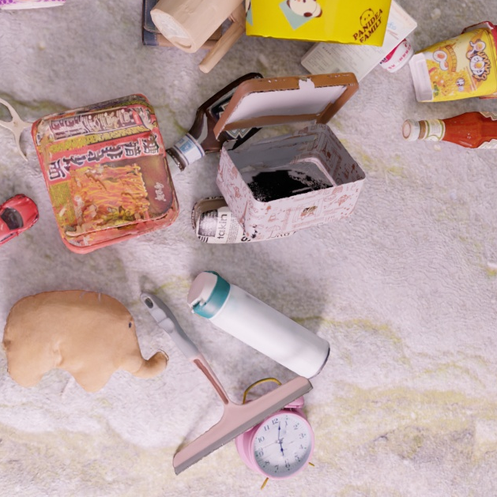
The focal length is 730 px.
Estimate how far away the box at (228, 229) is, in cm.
106.2
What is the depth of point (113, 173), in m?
0.938
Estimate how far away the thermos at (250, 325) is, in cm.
106.3
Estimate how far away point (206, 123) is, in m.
1.014
